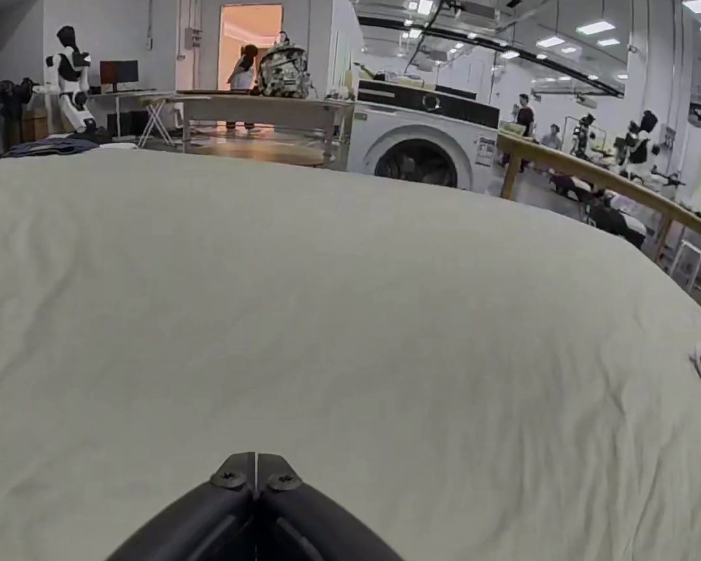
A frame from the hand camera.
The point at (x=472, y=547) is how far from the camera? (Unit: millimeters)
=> 173 millimeters
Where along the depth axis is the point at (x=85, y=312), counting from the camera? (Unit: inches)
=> 10.7 inches
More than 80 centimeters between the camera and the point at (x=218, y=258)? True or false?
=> False
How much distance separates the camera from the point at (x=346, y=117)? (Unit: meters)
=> 1.482 meters
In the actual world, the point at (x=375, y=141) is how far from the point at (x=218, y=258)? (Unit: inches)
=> 46.5 inches
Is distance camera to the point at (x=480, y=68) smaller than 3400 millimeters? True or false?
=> False
